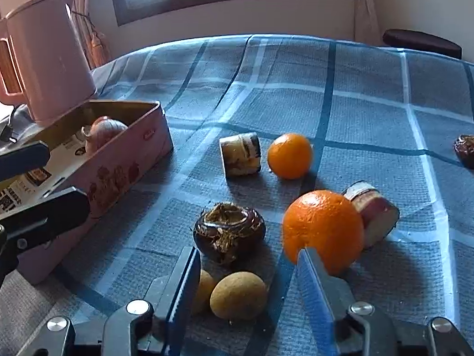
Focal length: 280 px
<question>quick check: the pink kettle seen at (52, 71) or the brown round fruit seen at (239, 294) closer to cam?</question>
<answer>The brown round fruit, it seems.</answer>
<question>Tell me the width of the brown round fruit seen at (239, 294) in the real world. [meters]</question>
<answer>I'd say 0.028 m.</answer>
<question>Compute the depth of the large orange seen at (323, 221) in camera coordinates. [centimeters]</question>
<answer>About 13.2 cm from the camera.</answer>
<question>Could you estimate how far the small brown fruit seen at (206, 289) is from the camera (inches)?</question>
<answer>I'd say 5.4 in.</answer>
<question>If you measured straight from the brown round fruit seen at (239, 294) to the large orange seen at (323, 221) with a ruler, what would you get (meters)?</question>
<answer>About 0.054 m, straight-line.</answer>
